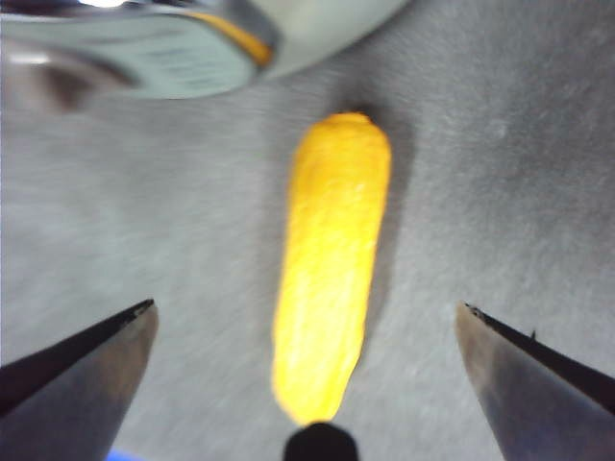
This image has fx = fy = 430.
In reality, the corn is 0.038 meters wide.
Along its longest axis, the corn measures 0.135 meters.
The depth at the corn is 0.175 meters.
